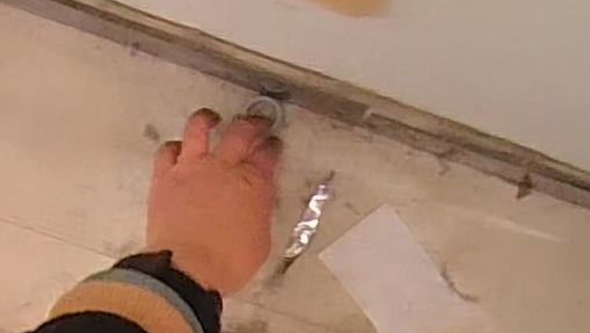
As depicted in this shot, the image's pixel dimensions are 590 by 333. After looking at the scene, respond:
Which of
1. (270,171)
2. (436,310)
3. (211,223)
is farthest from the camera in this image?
(436,310)

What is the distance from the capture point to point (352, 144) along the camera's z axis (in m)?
0.534

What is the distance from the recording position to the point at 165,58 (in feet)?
1.772

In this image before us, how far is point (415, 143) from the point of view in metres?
0.530

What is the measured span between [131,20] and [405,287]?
10.93 inches

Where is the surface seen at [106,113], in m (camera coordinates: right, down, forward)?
(-0.145, -0.041, 0.544)

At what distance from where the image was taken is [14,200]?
1.771 ft

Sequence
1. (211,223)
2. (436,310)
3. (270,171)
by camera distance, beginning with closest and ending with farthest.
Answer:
(211,223)
(270,171)
(436,310)

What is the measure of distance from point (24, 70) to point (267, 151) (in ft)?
0.680

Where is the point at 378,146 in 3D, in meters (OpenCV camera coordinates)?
(0.065, -0.015, 0.534)

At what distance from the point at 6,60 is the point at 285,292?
0.908 ft

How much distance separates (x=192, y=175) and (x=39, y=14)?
208 mm

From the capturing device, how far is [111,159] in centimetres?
54.2

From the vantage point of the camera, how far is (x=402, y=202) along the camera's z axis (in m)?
0.531

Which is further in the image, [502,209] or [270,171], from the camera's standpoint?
[502,209]

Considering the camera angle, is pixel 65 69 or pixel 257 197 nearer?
pixel 257 197

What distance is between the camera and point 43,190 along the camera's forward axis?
0.541 meters

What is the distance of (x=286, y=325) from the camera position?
1.746 ft

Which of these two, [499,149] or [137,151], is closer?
[499,149]

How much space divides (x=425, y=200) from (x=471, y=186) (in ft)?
0.122

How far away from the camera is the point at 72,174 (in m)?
0.542

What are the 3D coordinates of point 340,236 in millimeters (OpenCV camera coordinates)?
(35, 54, 533)
